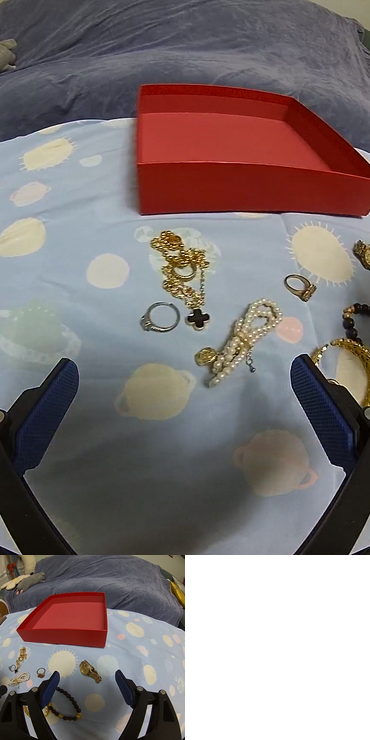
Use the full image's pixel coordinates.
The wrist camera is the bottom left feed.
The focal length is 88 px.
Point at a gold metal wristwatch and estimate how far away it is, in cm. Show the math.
Position in the image: (90, 671)
Endpoints: (80, 663), (100, 681)
Apparent size = sqrt((100 - 80)^2 + (681 - 663)^2) = 27 px
Actual size ≈ 5.1 cm
Distance = focal length * actual size / apparent size = 88 * 5.1 / 27 = 16.6 cm
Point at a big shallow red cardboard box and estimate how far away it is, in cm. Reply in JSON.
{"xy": [64, 622], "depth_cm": 25.9}
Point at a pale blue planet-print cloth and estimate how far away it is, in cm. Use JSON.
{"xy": [150, 654], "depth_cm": 17.7}
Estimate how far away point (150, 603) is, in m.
0.545
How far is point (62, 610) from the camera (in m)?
0.305
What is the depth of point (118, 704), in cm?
12.2
